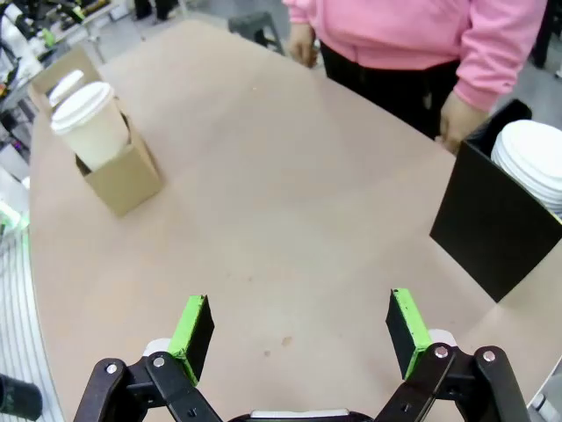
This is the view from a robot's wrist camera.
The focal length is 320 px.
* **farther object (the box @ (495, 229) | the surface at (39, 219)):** the surface at (39, 219)
